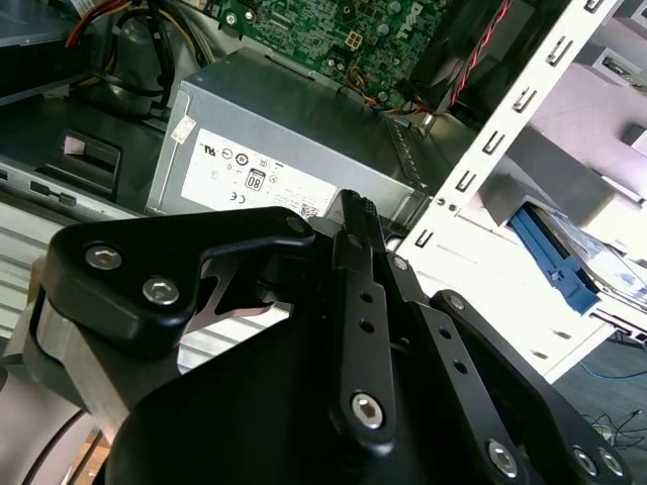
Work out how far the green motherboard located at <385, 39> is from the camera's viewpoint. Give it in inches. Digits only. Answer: 11.9
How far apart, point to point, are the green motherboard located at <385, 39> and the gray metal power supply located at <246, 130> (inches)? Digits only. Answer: 6.4
